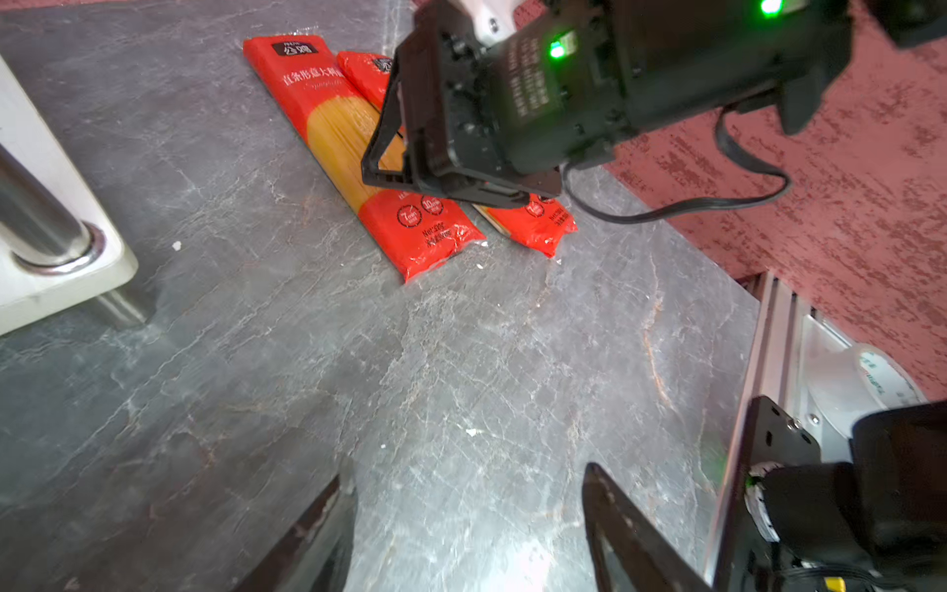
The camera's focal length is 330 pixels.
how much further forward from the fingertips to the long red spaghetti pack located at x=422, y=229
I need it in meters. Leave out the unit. 0.215
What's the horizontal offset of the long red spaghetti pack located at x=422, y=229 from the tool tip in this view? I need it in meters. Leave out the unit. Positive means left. 0.037
